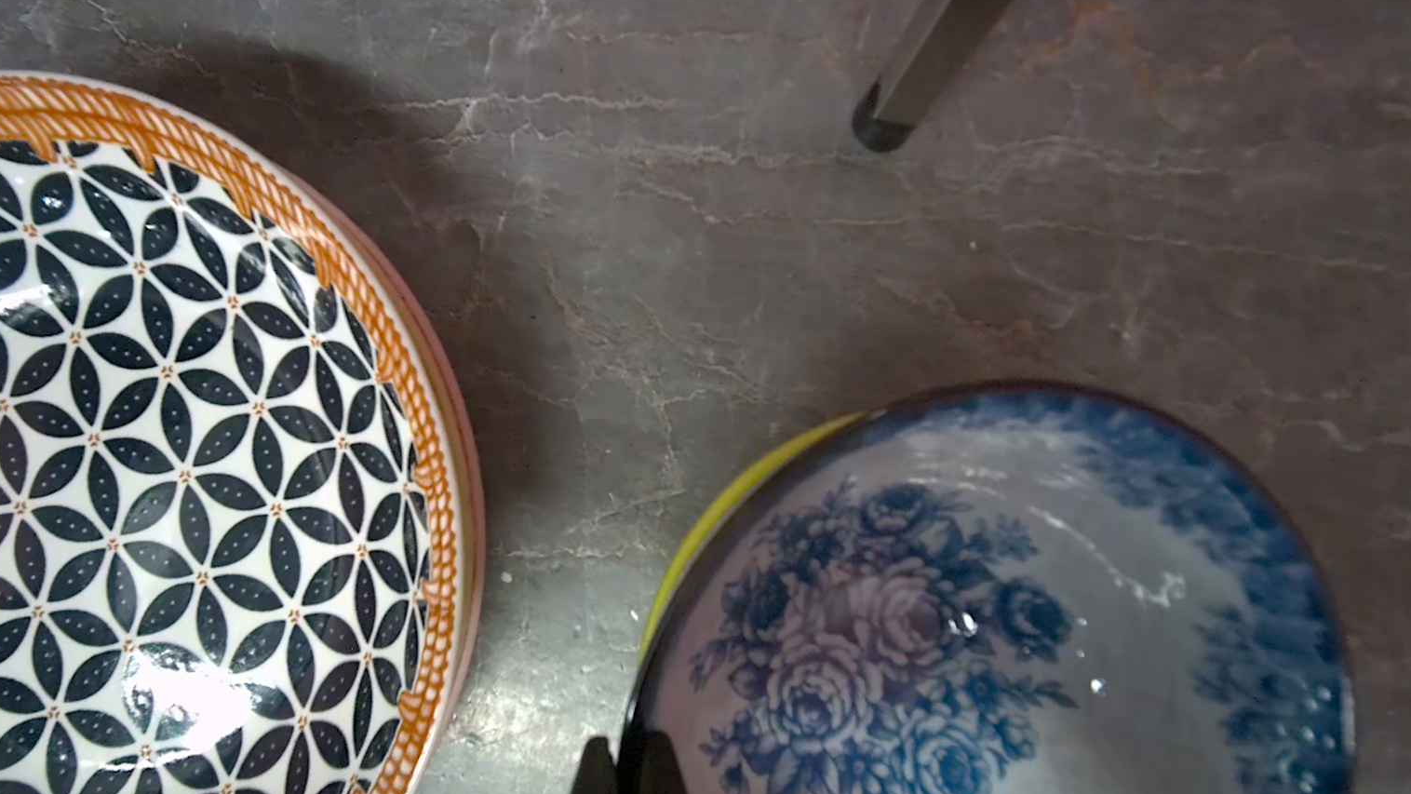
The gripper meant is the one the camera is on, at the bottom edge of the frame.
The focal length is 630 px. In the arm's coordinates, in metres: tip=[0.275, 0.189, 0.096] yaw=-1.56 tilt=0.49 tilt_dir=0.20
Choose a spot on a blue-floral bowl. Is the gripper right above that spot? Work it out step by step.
Blue-floral bowl: at (996, 692)
Where the gripper would land: (640, 609)
Error right in the image: about 0.076 m
Error up in the image: about -0.003 m
Image right, in the arm's axes = (cos(yaw), sin(yaw)) = (cos(-1.56), sin(-1.56)) = (0.011, -1.000)
Image up, in the arm's axes = (-sin(yaw), cos(yaw)) = (1.000, 0.011)
Move = error right * image right + error up * image up = 0.076 * (0.011, -1.000) + (-0.003) * (1.000, 0.011) = (-0.002, -0.076) m
Target = tip + move = (0.275, 0.189) + (-0.002, -0.076) = (0.273, 0.113) m
Distance to move = sqrt((-0.002)^2 + (-0.076)^2) = 0.076 m
Lined up (within 0.02 m)? 0.076 >= 0.02, so no
